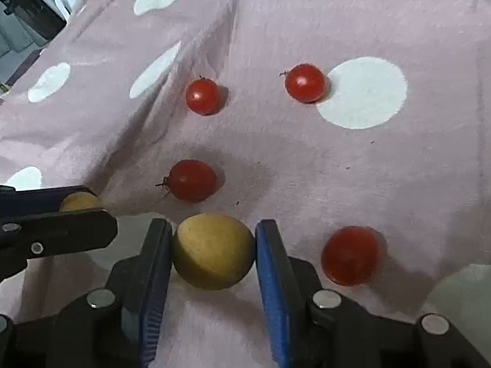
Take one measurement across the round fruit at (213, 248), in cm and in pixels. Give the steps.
True span ~ 2.5 cm
Opposite edges: (211, 290), (215, 214)
Apparent span = sqrt((215 - 211)**2 + (290 - 214)**2) = 76 px
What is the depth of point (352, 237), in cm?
16.0
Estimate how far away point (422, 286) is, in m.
0.142
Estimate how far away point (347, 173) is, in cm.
20.9
